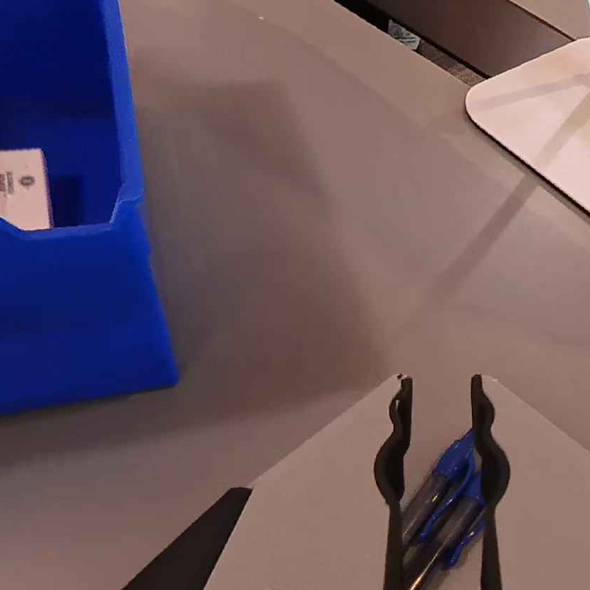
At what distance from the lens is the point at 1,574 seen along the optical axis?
20.5 cm

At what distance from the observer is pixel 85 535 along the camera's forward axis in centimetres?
21.2

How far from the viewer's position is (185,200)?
1.063 feet

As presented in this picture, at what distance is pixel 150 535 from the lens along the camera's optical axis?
0.690ft

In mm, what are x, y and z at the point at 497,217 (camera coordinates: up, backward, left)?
(44, -318, -113)

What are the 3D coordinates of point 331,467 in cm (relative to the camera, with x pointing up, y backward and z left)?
(-3.0, -9.7, -0.6)

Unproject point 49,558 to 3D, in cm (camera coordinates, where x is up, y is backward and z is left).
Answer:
(-9.2, -20.8, 8.3)

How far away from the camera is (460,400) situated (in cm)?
24.2

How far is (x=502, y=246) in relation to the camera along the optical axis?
0.305 meters

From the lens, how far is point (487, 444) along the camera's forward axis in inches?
3.85

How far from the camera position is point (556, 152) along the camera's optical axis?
350 millimetres

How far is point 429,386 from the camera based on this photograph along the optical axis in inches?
9.74
